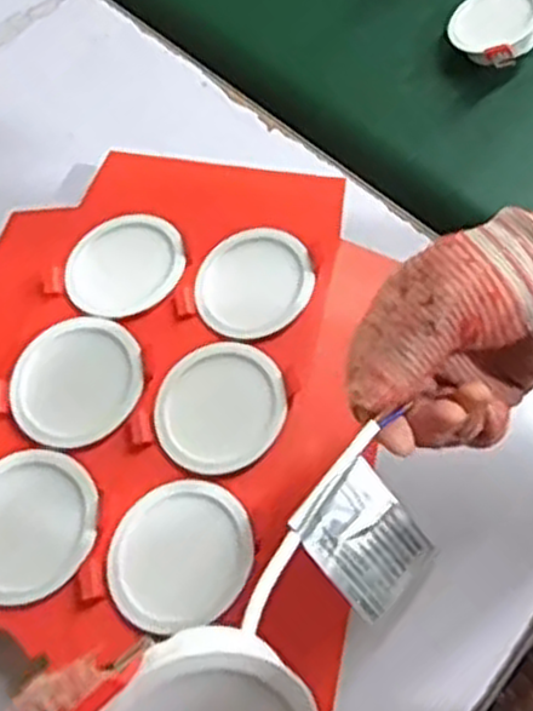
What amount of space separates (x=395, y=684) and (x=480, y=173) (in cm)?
31.5

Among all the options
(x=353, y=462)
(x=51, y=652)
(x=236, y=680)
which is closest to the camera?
(x=236, y=680)

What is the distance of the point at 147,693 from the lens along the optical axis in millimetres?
295

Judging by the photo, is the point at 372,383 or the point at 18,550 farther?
the point at 18,550

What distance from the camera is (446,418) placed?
370 mm

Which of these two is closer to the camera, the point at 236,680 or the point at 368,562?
the point at 236,680

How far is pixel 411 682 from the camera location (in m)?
0.489

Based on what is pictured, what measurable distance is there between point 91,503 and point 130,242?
0.517 feet

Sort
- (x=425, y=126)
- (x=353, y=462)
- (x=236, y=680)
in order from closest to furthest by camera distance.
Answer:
(x=236, y=680) → (x=353, y=462) → (x=425, y=126)

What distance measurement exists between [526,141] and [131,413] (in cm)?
31.6

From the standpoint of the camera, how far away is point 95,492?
51.1 centimetres

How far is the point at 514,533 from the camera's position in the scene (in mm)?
506

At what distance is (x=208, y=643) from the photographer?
12.35 inches

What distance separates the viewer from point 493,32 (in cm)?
59.5

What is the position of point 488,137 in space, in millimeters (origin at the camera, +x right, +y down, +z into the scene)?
(156, -152, 595)

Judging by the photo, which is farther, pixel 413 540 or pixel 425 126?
pixel 425 126

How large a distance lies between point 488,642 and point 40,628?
225 mm

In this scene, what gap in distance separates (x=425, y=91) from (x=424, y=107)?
0.014 m

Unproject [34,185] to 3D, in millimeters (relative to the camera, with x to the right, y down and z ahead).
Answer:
(-162, -122, 640)

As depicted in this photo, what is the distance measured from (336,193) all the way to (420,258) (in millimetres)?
193

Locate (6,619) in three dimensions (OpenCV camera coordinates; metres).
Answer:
(-0.122, 0.122, 0.493)

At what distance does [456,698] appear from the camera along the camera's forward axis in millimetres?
487

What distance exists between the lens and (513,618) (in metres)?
0.495
